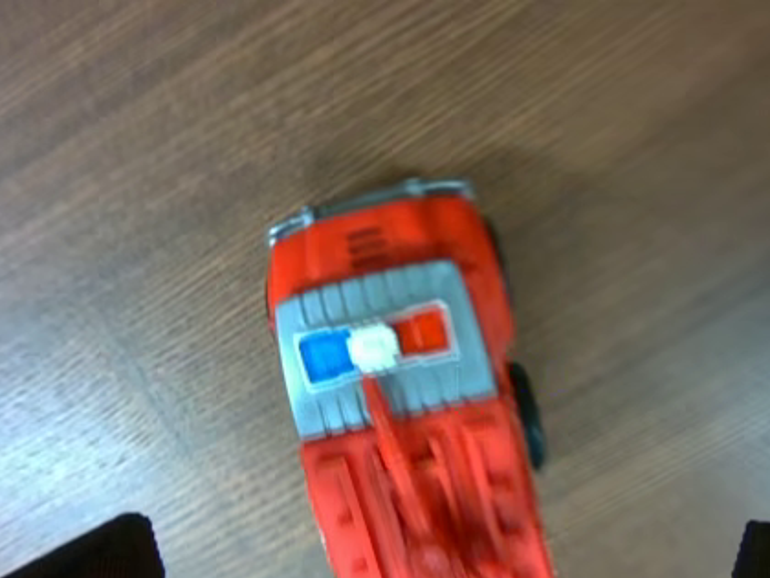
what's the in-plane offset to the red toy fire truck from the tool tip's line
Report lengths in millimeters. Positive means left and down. [7, -8]
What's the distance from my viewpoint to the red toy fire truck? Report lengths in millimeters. 119
